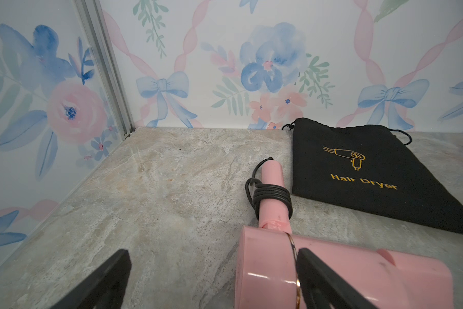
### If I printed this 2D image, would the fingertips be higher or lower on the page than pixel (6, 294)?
In the 2D image, the fingertips appear higher than pixel (6, 294).

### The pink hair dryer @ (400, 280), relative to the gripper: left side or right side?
Looks like right.

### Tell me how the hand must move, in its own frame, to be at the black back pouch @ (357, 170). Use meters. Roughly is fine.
It's 0.25 m to the right, 0.07 m down and 0.20 m forward in the gripper's frame.

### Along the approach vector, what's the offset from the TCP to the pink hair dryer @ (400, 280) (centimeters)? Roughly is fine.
1 cm ahead.

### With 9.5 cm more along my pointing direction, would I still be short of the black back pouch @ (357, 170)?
Yes

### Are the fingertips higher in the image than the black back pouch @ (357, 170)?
No.

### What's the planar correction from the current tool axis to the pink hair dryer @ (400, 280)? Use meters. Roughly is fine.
To center the pink hair dryer @ (400, 280) on the tool axis, the gripper moves 0.13 m to the right and 0.04 m down.

